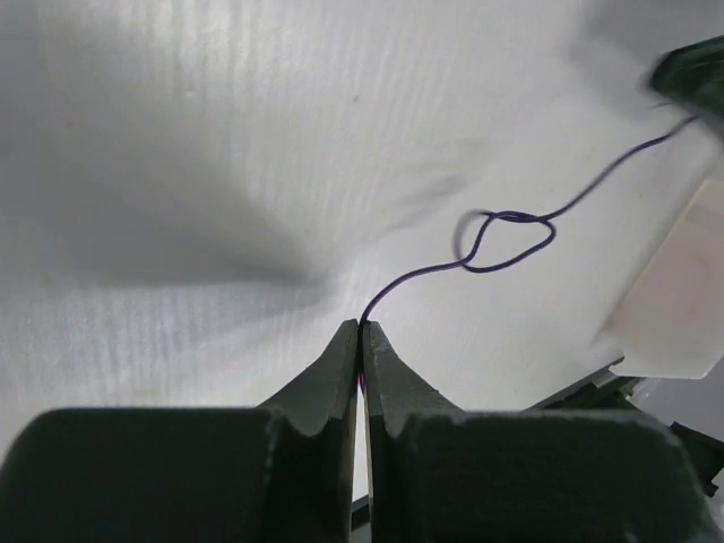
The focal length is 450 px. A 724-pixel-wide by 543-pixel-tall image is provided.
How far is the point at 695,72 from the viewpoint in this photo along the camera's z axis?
5.30 inches

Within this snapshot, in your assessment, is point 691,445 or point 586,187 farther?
point 691,445

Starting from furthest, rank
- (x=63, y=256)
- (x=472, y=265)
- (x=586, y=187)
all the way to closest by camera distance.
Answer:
(x=586, y=187) → (x=472, y=265) → (x=63, y=256)

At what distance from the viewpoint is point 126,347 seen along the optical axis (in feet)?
0.39

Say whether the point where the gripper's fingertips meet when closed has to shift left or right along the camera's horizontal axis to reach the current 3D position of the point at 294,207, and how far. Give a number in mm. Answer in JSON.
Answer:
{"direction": "left", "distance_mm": 18}

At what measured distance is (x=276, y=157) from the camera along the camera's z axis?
11.2cm

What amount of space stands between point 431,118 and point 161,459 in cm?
12.6

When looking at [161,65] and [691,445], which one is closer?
[161,65]

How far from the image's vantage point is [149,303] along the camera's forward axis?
0.376 ft

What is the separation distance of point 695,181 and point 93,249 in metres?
0.38

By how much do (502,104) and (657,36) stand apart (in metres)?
0.09

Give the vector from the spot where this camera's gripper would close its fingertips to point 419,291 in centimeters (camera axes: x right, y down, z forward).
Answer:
(2.4, -1.2, 3.5)

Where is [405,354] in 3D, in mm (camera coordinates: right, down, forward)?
(19, 36, 208)

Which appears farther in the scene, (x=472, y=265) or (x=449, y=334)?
(x=449, y=334)

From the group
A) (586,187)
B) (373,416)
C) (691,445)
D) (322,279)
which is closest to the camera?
(373,416)

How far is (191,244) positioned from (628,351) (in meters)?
0.38

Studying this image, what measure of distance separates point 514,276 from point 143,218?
0.597ft

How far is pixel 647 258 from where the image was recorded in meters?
0.35

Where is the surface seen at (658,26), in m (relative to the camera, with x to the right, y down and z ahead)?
(0.120, -0.103, 0.180)

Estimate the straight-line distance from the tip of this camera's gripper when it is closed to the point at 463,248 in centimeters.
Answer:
6.4

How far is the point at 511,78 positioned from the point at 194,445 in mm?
152

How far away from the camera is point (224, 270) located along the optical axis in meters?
0.12

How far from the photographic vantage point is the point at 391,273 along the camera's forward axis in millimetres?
167

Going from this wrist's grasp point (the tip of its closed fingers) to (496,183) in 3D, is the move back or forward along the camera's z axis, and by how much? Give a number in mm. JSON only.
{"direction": "forward", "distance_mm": 25}

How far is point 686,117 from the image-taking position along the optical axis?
0.806 ft

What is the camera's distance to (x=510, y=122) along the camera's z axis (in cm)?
15.9

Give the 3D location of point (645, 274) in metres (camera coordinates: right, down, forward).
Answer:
(0.232, -0.003, 0.364)
